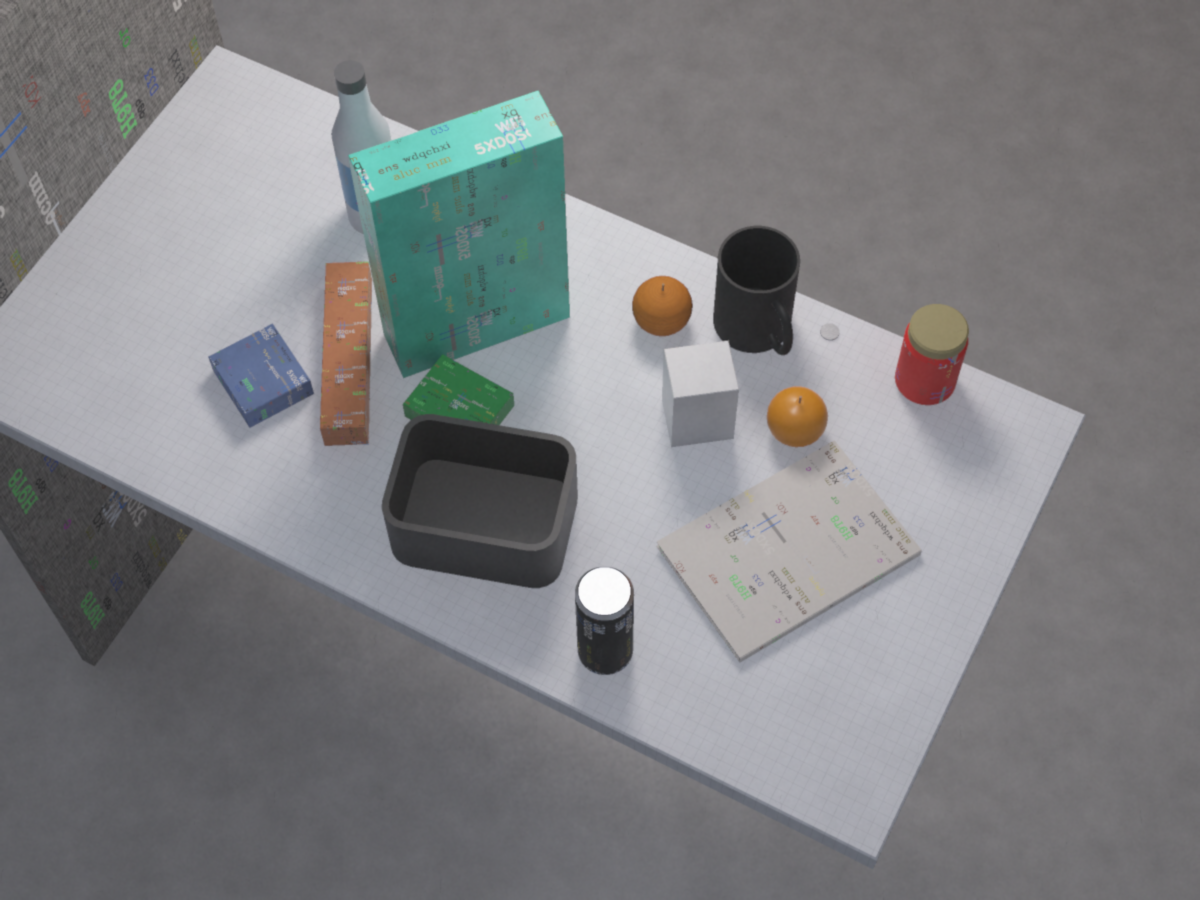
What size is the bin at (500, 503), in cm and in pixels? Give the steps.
Physical size ≈ 18.0 cm
Opposite edges: (387, 483), (573, 516)
Apparent size = √((573 - 387)² + (516 - 483)²) = 189 px
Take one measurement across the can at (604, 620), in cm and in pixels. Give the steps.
Physical size ≈ 5.1 cm
Opposite edges: (576, 620), (633, 620)
Apparent size = 633 - 576 = 57 px
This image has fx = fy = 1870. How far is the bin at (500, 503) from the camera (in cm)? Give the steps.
Depth = focal length · physical size / apparent size = 1870 · 18.0 / 189 = 178.1 cm
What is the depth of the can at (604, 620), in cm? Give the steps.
Depth = focal length · physical size / apparent size = 1870 · 5.1 / 57 = 167.3 cm
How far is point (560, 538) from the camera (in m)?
1.771
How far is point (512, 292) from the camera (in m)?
1.888
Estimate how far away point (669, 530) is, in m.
1.848
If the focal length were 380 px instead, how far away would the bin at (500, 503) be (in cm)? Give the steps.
Depth = focal length · physical size / apparent size = 380 · 18.0 / 189 = 36.2 cm
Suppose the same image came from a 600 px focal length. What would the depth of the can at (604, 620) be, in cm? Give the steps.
Depth = focal length · physical size / apparent size = 600 · 5.1 / 57 = 53.7 cm
